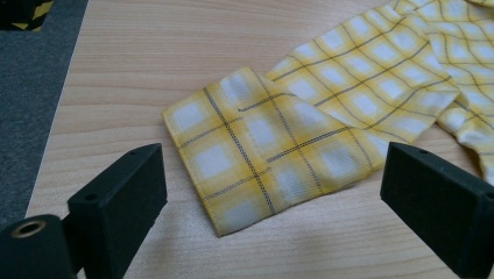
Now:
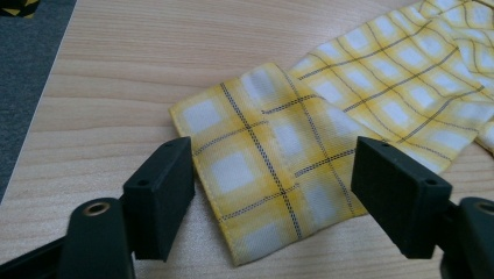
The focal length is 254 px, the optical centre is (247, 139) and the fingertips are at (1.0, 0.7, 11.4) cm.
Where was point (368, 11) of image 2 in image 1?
[347, 11]
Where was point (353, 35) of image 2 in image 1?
[330, 35]
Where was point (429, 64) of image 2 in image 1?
[400, 58]
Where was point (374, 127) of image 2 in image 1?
[344, 117]
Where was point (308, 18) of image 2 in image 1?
[289, 21]
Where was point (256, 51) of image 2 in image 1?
[240, 56]
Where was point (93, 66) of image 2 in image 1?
[99, 78]
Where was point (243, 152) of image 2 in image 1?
[221, 145]
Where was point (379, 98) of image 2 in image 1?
[350, 92]
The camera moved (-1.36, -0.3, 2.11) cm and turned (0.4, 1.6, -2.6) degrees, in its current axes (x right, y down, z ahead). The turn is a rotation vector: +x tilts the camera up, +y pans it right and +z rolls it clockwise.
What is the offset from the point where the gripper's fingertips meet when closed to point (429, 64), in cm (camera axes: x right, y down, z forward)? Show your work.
Match in image 1: (400, 58)
Lens distortion: small
Without the rotation = (400, 58) rotated by (-0.4, -1.6, 2.6) degrees = (394, 68)
Parallax in x = 394 − 429 = -35 px
Pixels from centre = 394 − 247 = 147 px
Depth = (focal length × move right − pixels from centre × move ahead) / parallax = (254 × (-1.36) − 147 × 2.11) / (-35) = (-345.44 − 310.17) / (-35) = -655.61 / (-35) = 18.7 cm
Right of the camera ≈ 13.6 cm
Down from the camera ≈ -5.6 cm
From the fingertips = (right, down, depth) − fingertips = (13.6, -5.6, 18.7) − (1.0, 0.7, 11.4) = (12.6, -6.3, 7.3) cm
Would closing now pinch that exact spot? no
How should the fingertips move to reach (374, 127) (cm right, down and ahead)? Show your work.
Match in image 1: (344, 117)
Lens distortion: small
Without the rotation = (344, 117) rotated by (-0.4, -1.6, 2.6) degrees = (337, 123)
Parallax in x = 337 − 374 = -37 px
Pixels from centre = 337 − 247 = 90 px
Depth = (focal length × move right − pixels from centre × move ahead) / parallax = (254 × (-1.36) − 90 × 2.11) / (-37) = (-345.44 − 189.9) / (-37) = -535.34 / (-37) = 14.5 cm
Right of the camera = (x − centre x) × depth / focal length = (374 − 247) × 14.5 / 254 = 7.2 cm
Down from the camera = (y − centre y) × depth / focal length = (127 − 139) × 14.5 / 254 = -0.7 cm
From the fingertips = (right, down, depth) − fingertips = (7.2, -0.7, 14.5) − (1.0, 0.7, 11.4) = (6.2, -1.4, 3.1) cm
Would closing now pinch that exact spot? no
